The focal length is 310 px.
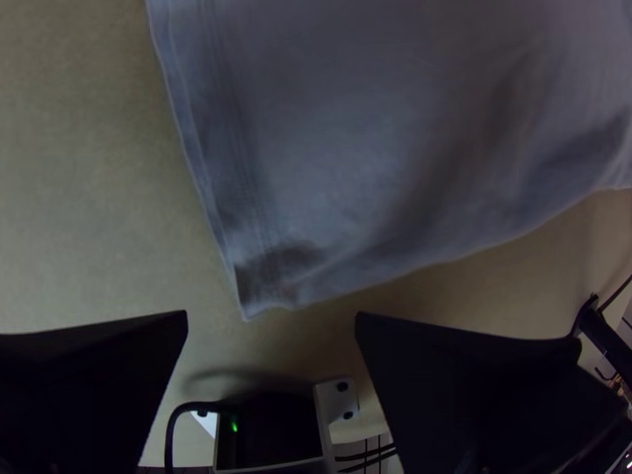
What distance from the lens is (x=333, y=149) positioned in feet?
0.405

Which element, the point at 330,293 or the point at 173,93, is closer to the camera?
the point at 173,93

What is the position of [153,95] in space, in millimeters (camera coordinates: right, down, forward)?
(-63, -58, 99)

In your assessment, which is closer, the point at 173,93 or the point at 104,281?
the point at 173,93

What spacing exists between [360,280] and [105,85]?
15.0cm

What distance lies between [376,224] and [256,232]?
55 mm

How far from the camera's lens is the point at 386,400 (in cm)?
8.5

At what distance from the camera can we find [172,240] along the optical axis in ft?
0.410

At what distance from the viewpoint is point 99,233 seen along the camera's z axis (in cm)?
11.6

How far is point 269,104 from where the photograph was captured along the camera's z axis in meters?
0.111

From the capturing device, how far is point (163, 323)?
81 millimetres

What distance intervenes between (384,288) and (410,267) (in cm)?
1.7

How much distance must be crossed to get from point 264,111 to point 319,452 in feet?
0.597

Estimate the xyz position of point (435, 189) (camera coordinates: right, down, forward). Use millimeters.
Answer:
(59, -23, 139)

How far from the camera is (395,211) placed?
0.461 ft

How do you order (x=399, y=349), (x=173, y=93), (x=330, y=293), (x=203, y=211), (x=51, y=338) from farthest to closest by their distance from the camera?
(x=330, y=293), (x=203, y=211), (x=173, y=93), (x=399, y=349), (x=51, y=338)

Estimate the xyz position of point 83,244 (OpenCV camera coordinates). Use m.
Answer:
(-0.112, 0.003, 0.116)

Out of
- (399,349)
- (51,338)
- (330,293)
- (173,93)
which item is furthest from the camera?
(330,293)

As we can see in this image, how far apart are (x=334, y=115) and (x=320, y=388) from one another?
161mm

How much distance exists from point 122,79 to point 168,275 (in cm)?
9.3

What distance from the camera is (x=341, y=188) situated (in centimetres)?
13.1

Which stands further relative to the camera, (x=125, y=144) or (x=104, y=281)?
(x=104, y=281)

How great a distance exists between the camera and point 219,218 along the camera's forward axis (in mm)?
126
